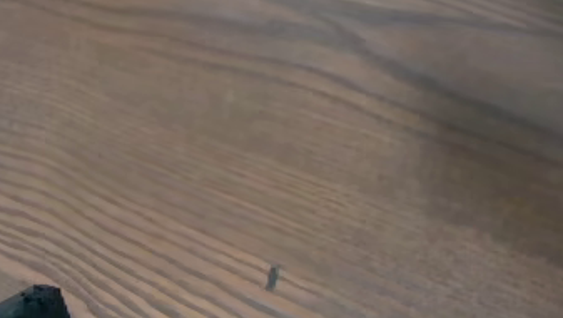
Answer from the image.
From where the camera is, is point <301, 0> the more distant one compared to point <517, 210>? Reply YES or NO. YES
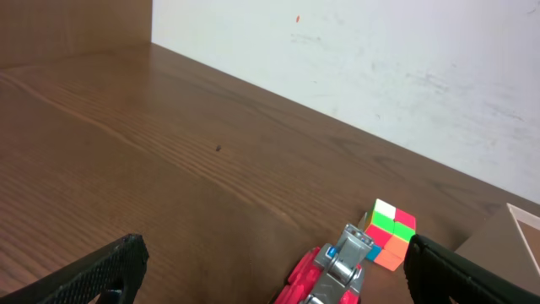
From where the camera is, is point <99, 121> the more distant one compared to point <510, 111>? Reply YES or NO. NO
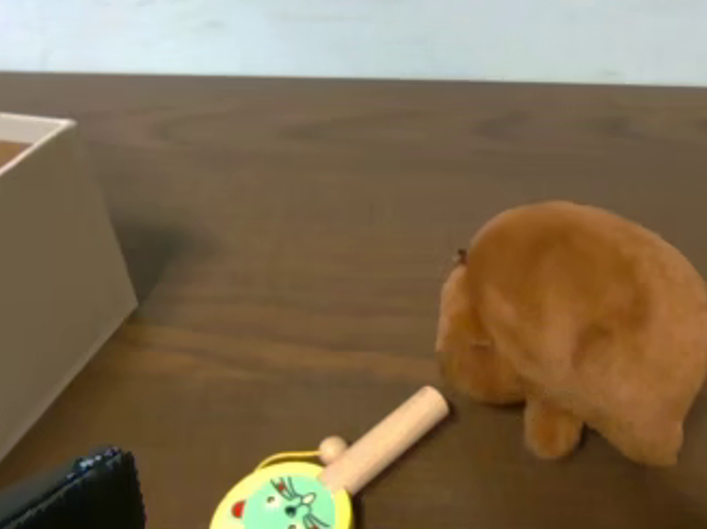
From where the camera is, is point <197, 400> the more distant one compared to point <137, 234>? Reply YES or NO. NO
